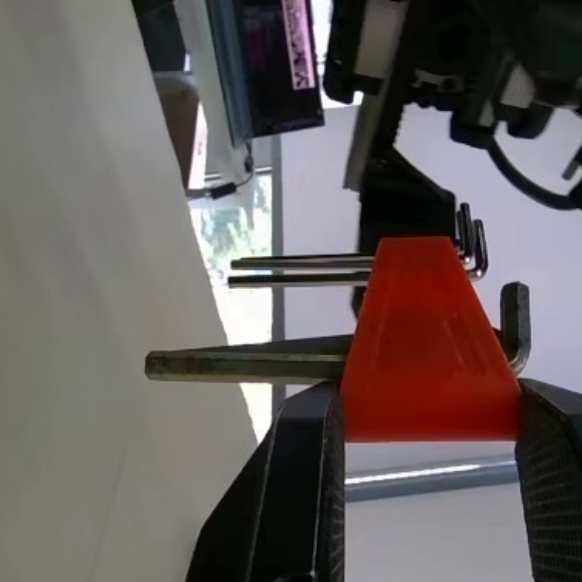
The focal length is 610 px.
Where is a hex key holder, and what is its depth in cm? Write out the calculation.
Pixel: (431, 345)
Edge pixels: (354, 339), (499, 339)
Span in pixels = 499 - 354 = 145 px
True span: about 2.5 cm
Depth = focal length * true span / span in pixels = 610 * 2.5 / 145 = 10.5 cm
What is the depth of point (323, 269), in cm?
17.1
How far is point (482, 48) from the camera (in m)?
0.146
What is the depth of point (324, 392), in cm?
9.3
